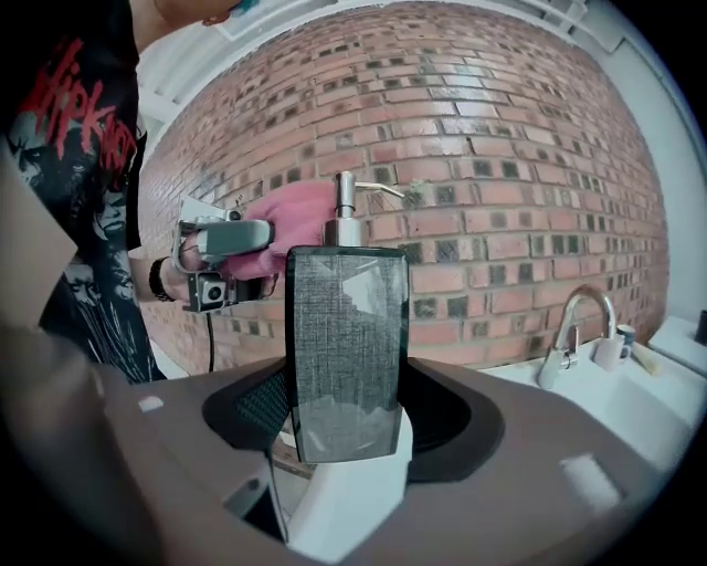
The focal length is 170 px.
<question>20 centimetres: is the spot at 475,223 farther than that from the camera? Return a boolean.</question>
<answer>true</answer>
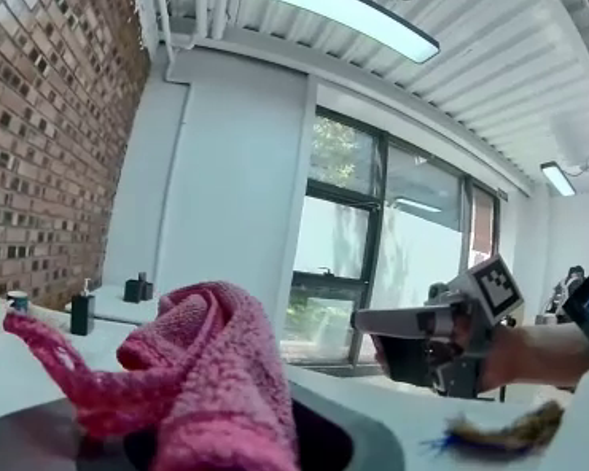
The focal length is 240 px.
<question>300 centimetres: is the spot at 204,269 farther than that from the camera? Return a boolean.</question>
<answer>false</answer>
